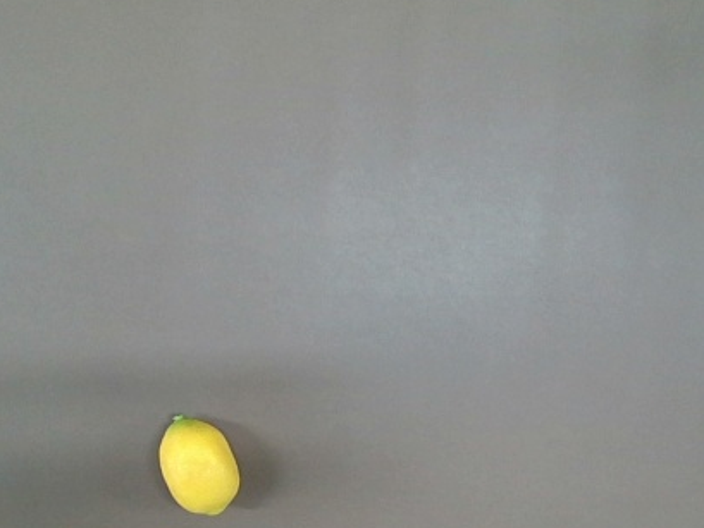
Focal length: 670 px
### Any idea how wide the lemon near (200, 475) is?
Around 6.0 cm across.

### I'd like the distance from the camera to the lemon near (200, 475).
The lemon near (200, 475) sits about 55.5 cm away.

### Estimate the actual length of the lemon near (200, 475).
My estimate is 9.1 cm.

